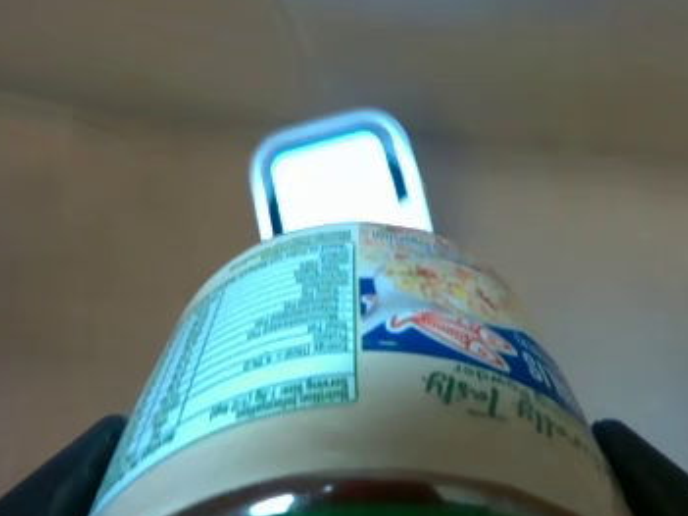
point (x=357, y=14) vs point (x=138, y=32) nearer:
point (x=357, y=14)
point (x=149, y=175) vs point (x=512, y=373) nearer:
point (x=512, y=373)
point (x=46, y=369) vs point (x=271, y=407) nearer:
point (x=271, y=407)
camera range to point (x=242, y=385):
7.6 cm
